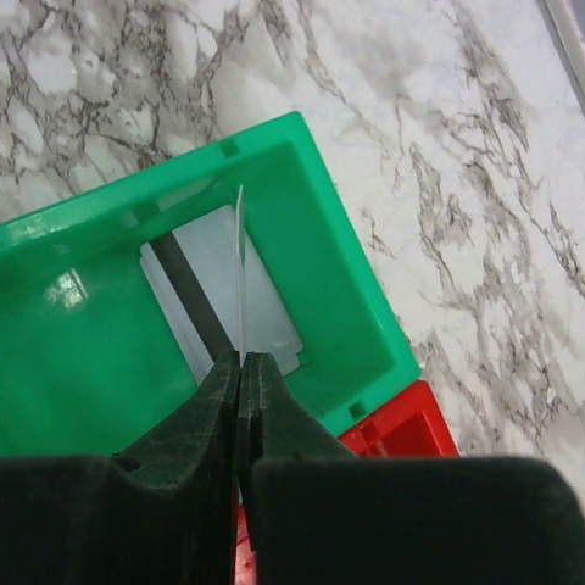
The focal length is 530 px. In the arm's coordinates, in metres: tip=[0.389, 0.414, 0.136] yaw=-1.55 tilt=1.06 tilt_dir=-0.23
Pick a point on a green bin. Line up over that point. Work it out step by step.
Green bin: pixel (115, 210)
Going straight down, the gripper lands at: (158, 363)
Error right in the image ≈ -0.033 m
Error up in the image ≈ 0.050 m
Image right, in the arm's axes = (cos(yaw), sin(yaw)) = (cos(-1.55), sin(-1.55)) = (0.021, -1.000)
Image up, in the arm's axes = (-sin(yaw), cos(yaw)) = (1.000, 0.021)
Move = error right × image right + error up × image up = -0.033 × (0.021, -1.000) + 0.050 × (1.000, 0.021) = (0.049, 0.034) m
Goal = tip + move = (0.389, 0.414) + (0.049, 0.034) = (0.438, 0.448) m
Distance to move = √(0.049² + 0.034²) = 0.060 m
Lined up already (within 0.02 m)? 0.060 ≥ 0.02, so no
